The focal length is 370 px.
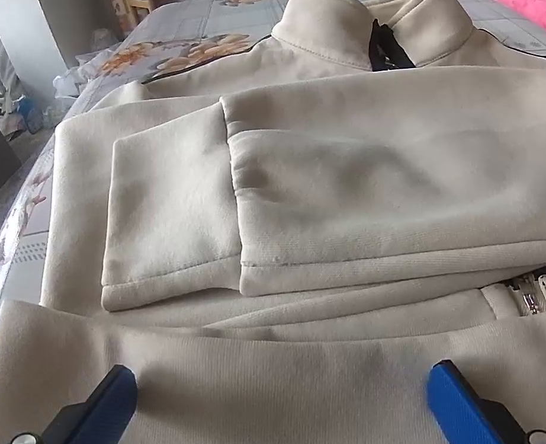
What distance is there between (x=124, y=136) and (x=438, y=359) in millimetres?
212

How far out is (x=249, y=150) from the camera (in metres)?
0.17

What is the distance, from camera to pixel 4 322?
11.8cm

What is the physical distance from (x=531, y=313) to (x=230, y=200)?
13.4cm

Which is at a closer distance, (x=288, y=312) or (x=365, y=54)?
(x=288, y=312)

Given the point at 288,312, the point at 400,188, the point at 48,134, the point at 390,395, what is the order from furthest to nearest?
the point at 48,134 > the point at 400,188 > the point at 288,312 > the point at 390,395

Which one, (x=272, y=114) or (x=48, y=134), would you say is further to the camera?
(x=48, y=134)

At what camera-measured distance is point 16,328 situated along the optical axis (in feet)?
0.38

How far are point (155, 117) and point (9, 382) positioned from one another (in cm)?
17.7

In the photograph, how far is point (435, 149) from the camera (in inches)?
7.06

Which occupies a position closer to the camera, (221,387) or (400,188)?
(221,387)

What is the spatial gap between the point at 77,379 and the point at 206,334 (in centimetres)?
5.3

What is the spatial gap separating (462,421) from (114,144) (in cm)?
21.6

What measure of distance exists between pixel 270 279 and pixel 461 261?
0.07m

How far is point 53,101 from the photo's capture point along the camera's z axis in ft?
4.56

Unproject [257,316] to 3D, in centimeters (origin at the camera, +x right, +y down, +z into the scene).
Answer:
(-0.6, 3.4, 13.0)

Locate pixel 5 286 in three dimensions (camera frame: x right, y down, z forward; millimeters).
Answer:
(-157, 32, 169)

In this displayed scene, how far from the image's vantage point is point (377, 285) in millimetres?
131

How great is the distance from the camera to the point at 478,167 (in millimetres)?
167

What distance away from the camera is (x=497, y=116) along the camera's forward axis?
19.5 cm

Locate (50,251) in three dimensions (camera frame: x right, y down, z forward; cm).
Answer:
(-10.8, 1.1, 15.3)

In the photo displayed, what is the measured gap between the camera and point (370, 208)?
149 mm

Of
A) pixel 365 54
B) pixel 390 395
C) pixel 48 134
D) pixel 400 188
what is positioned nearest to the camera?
pixel 390 395
